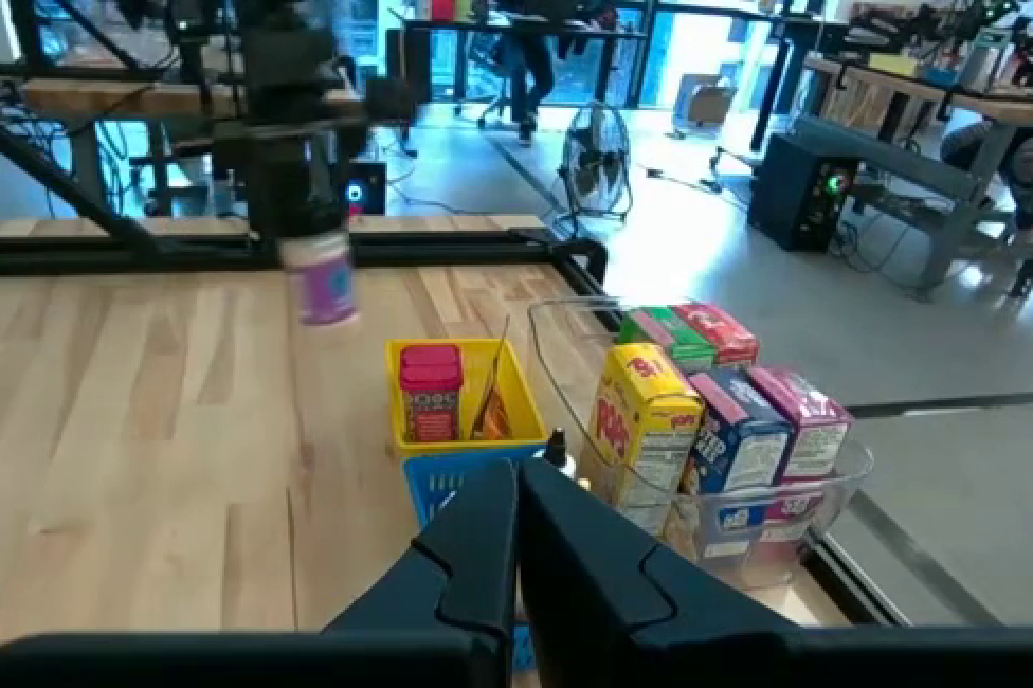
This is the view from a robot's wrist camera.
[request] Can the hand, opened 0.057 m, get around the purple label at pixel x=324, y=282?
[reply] yes
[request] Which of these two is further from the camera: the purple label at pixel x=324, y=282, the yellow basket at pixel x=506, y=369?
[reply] yellow basket
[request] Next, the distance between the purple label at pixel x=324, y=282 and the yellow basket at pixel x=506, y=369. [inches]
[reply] 7.2
